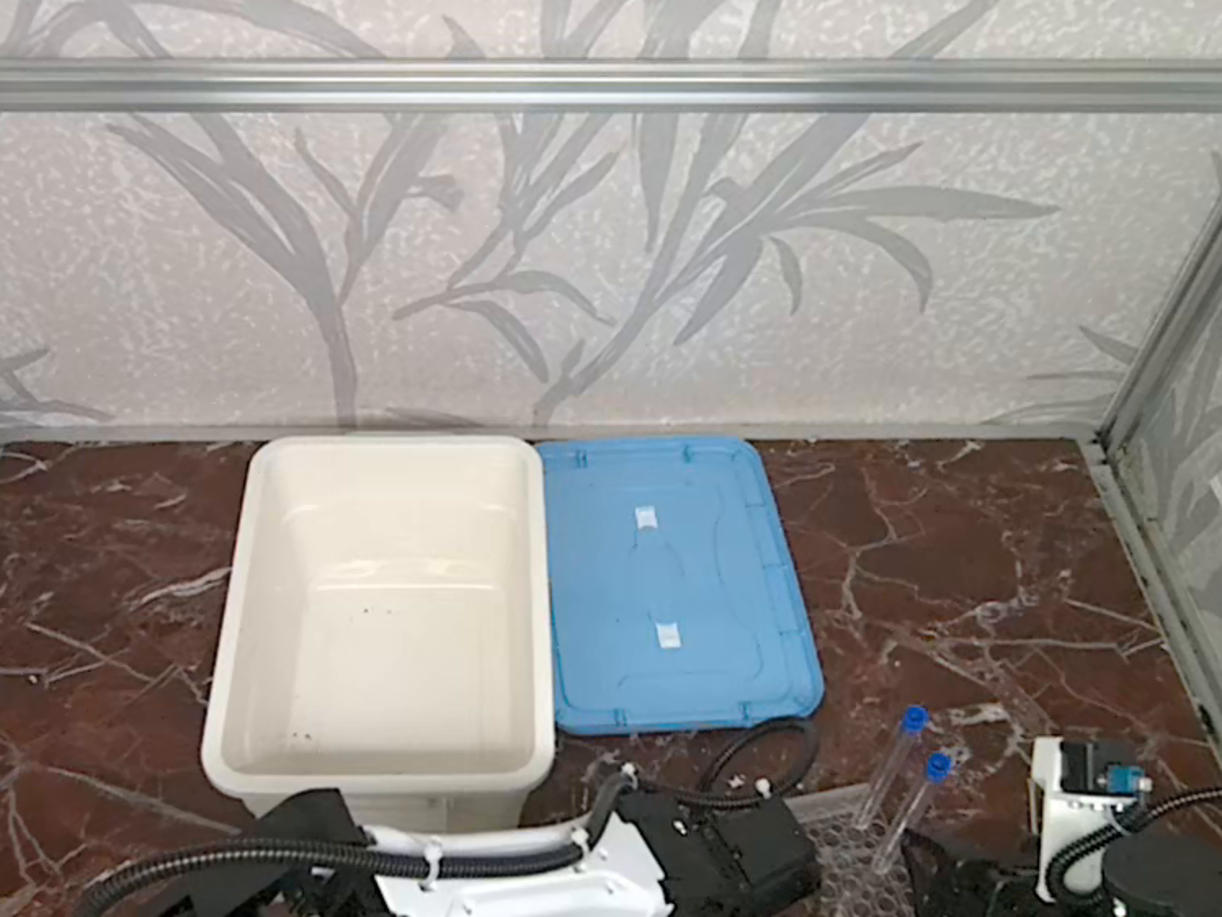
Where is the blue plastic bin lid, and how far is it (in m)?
(704, 625), 1.080 m
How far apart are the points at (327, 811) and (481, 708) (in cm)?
51.1
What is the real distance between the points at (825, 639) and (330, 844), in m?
0.678
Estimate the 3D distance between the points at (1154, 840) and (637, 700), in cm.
48.2
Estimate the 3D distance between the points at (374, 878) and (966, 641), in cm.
74.5
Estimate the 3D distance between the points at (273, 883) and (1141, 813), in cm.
45.4
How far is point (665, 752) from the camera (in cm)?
100.6
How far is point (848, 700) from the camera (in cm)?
104.1
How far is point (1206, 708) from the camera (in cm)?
105.9
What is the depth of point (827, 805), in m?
0.939
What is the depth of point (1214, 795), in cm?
63.2
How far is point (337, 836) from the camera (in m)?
0.515
